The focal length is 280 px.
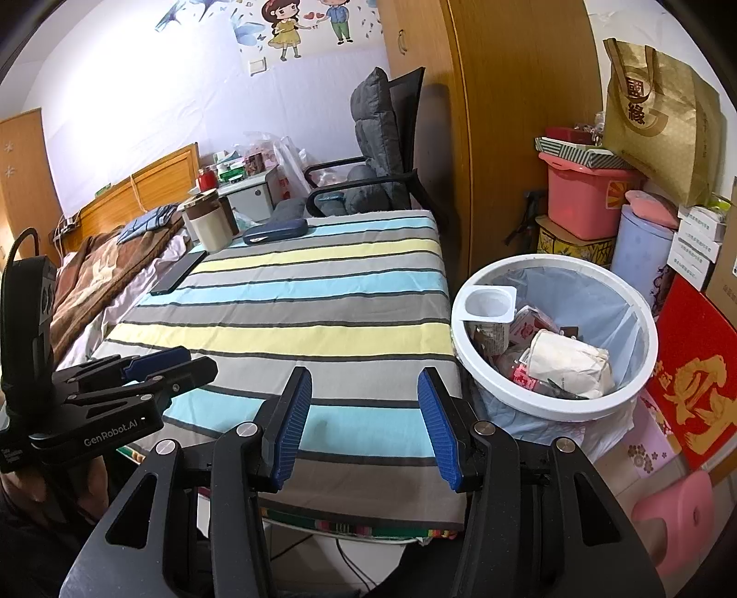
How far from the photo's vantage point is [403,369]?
253 mm

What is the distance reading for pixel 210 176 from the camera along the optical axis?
0.946 metres

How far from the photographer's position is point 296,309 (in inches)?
14.02

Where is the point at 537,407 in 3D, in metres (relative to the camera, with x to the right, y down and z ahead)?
(0.135, 0.079, 0.176)

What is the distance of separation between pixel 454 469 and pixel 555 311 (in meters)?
0.371

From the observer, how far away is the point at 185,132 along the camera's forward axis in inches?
44.13

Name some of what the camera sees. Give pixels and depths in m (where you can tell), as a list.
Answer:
- striped table (322, 299): 0.366 m
- gold bag (653, 115)
- crumpled paper bag (571, 363): 0.196 m
- pink stool (681, 514)
- white round trash bin (547, 406): 0.171 m
- white yogurt cup (490, 303): 0.287 m

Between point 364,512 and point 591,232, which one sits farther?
point 591,232

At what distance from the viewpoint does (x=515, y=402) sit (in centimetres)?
19.0

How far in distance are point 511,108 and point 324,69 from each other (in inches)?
39.76

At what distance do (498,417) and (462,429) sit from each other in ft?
0.631

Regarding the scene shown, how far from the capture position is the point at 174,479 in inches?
2.04

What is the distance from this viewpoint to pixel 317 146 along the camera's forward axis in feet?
4.147

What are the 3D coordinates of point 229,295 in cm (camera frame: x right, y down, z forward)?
(-21.0, -1.4, 41.8)

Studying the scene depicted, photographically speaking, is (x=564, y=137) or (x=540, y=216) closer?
(x=564, y=137)

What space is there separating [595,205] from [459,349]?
63.2cm

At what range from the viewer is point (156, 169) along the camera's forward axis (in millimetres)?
1124
